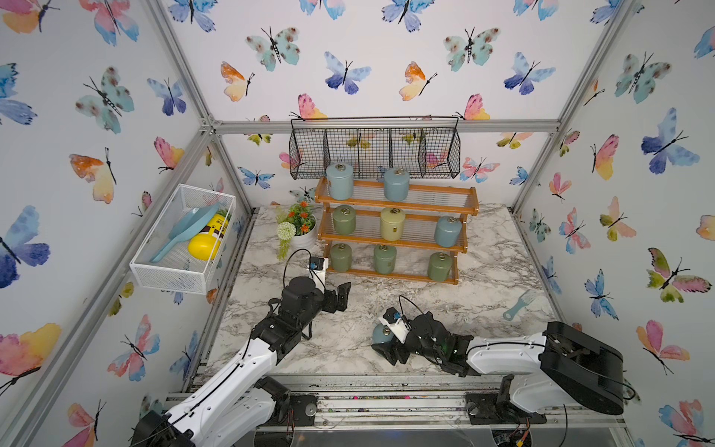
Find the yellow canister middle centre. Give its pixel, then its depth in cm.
(392, 218), 88.1 cm
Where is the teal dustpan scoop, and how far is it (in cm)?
(190, 224), 68.7 cm
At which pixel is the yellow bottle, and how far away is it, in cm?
(205, 245), 70.8 cm
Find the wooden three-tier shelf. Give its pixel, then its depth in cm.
(420, 237), 96.9 cm
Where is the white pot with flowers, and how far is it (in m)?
(298, 232), 1.011 m
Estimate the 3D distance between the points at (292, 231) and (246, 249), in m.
0.274
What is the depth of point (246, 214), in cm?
124.8
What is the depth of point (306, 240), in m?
1.021
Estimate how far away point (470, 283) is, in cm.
100.8
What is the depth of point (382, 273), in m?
1.005
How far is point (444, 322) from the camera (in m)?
0.916
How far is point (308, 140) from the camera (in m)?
0.974
